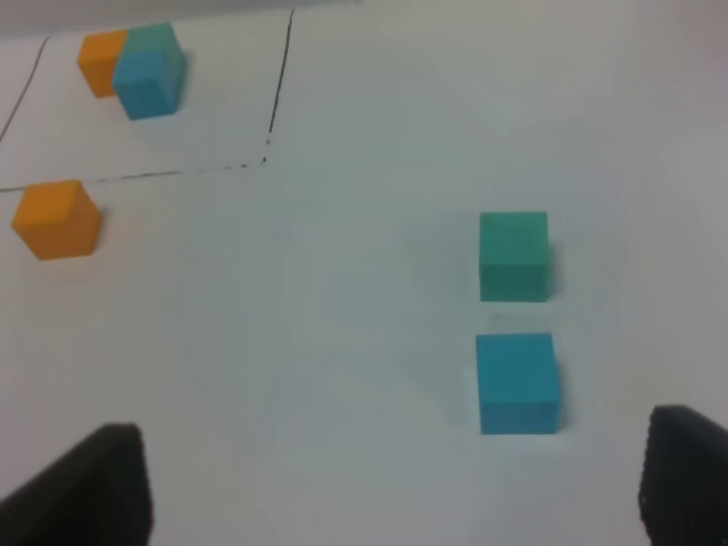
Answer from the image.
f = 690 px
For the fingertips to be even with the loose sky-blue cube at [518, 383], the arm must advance 20.1 centimetres.
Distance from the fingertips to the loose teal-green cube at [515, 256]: 29.9 centimetres.
